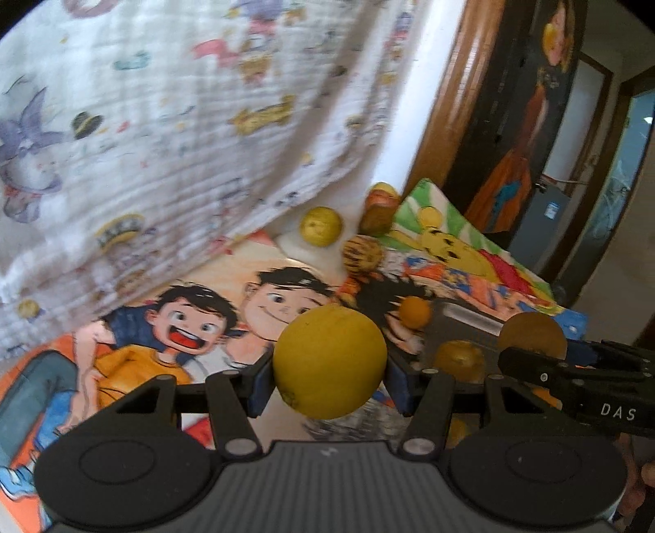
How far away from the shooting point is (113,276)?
168mm

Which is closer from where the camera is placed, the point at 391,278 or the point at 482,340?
the point at 482,340

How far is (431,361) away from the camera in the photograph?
27.1cm

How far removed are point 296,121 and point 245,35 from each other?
0.357 ft

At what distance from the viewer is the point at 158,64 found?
11.7 centimetres

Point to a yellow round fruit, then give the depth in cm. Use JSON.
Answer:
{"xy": [329, 363], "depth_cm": 12.0}

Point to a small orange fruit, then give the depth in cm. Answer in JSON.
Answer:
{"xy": [414, 311], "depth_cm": 31.1}

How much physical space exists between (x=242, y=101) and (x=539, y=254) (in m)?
2.10

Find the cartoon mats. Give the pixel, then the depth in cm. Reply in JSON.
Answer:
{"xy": [197, 328], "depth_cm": 24.0}

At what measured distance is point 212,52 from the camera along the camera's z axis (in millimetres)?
141

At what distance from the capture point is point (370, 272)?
1.297ft

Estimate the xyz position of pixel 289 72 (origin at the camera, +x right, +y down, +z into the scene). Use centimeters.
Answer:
(-3.4, -17.6, 20.7)

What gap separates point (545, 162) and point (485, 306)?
1.26m

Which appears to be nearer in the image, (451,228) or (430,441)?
(430,441)

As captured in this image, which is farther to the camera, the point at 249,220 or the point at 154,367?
the point at 249,220

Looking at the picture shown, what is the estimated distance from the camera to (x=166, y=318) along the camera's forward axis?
233mm

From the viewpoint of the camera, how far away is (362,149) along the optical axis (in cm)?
43.3

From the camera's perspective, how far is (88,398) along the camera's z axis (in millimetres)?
148

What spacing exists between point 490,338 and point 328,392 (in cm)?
30.2

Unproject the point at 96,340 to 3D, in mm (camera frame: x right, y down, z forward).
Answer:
(-184, 44, 184)
